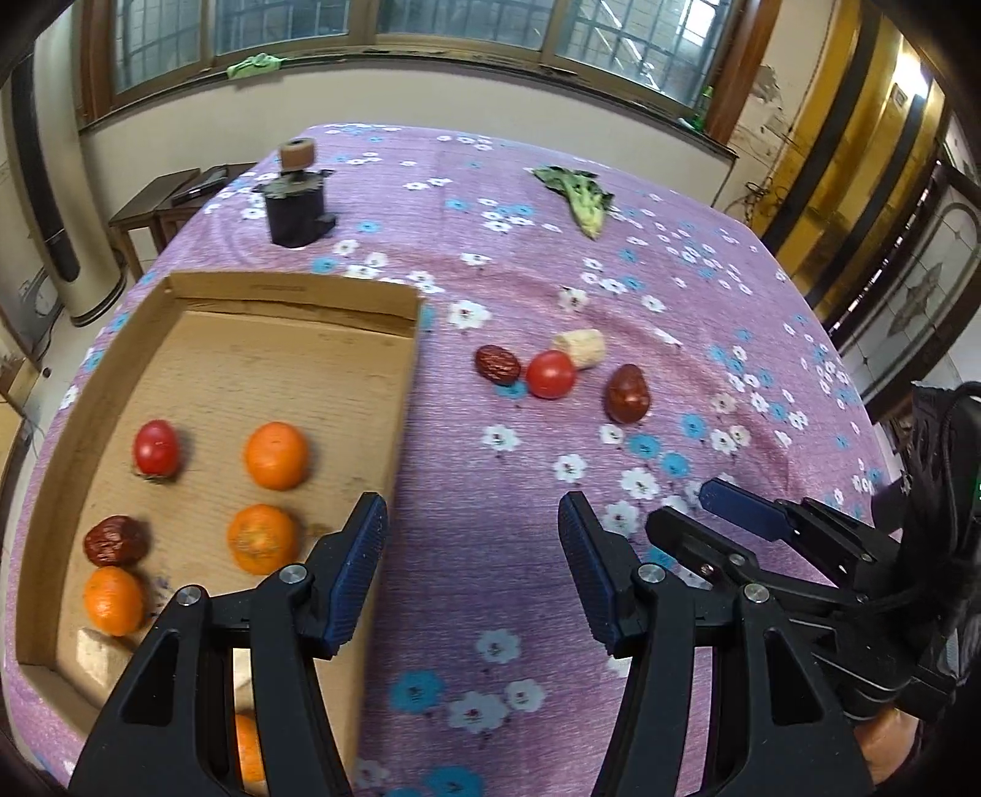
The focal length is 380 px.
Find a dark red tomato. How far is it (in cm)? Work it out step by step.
Position in the image: (550, 374)
Edge pixels: (525, 374), (576, 374)
Size in pixels = 576 − 525 = 51 px
Real size ≈ 3.2 cm
Depth = focal length × real size / size in pixels = 380 × 3.2 / 51 = 23.8 cm
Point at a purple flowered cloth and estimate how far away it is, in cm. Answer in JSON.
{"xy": [495, 693], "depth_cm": 13.7}
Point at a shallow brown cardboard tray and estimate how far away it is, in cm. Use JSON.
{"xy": [219, 352], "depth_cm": 21.3}
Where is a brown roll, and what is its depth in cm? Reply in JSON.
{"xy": [298, 153], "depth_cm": 23.8}
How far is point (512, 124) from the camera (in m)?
0.997
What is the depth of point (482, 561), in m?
0.175
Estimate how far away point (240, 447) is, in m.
0.180
